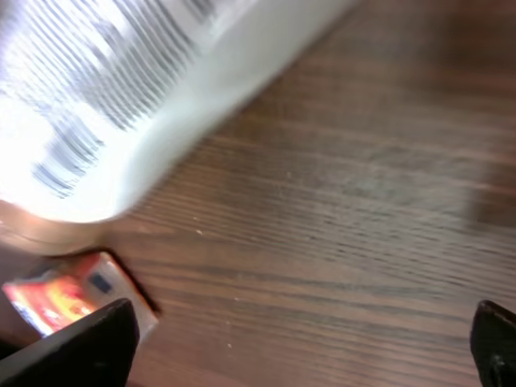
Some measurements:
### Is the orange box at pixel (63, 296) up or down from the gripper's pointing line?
down

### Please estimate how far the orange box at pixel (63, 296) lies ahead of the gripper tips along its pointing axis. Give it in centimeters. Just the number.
6.3

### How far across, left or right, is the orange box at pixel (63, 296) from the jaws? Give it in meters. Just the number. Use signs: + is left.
+0.119

